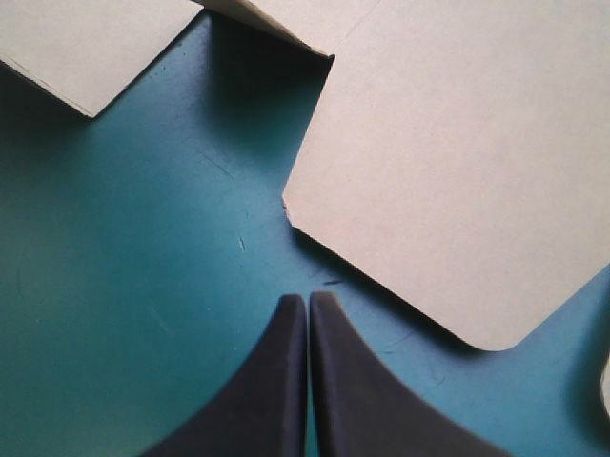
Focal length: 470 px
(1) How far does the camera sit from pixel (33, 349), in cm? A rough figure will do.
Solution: 23 cm.
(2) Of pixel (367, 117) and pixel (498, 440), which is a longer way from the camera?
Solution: Pixel (367, 117).
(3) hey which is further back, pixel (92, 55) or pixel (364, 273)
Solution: Pixel (92, 55).
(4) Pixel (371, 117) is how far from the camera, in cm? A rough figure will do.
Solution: 26 cm.
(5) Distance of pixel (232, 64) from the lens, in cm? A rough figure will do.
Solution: 29 cm.
